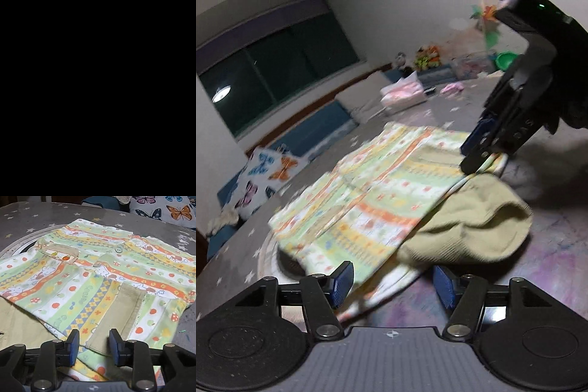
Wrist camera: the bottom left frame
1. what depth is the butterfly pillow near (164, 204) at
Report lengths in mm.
1270 millimetres
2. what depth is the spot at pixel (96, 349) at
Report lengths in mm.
162 millimetres
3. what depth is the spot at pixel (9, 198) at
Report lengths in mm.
2362 millimetres
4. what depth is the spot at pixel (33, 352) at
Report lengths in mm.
87 millimetres
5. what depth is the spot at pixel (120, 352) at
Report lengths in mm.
97 millimetres
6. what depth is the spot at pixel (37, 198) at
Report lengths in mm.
2295 millimetres
